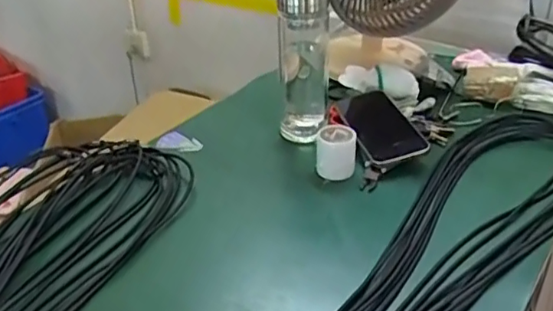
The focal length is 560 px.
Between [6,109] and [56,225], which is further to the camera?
[6,109]

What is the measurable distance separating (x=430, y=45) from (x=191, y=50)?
77.8cm

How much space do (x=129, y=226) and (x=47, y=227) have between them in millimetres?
83

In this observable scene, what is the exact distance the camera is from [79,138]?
5.395 ft

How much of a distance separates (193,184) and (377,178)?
0.22m

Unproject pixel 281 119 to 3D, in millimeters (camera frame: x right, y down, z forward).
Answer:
(7, -47, 746)

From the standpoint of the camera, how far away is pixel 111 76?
5.783 ft

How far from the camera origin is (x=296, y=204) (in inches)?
25.37

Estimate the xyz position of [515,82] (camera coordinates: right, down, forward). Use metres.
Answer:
(0.353, -0.108, 0.827)

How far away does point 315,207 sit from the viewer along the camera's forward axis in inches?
24.93

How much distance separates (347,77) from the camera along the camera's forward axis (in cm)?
85.6

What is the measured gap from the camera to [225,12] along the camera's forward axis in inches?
57.31

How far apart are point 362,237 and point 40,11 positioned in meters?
1.55

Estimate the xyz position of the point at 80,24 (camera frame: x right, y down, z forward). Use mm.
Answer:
(-592, -398, 1708)

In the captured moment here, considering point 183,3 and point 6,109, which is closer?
point 183,3

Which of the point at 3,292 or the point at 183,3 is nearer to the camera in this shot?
the point at 3,292

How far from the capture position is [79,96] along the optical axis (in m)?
1.93

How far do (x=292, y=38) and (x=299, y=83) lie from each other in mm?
80

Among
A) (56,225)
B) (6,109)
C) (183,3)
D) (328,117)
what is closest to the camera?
(56,225)

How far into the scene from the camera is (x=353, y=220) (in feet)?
2.01

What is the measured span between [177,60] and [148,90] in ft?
0.48

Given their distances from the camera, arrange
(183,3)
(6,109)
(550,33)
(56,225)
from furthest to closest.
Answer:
(6,109) > (183,3) > (550,33) > (56,225)

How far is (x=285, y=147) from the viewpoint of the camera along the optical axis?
0.74 m
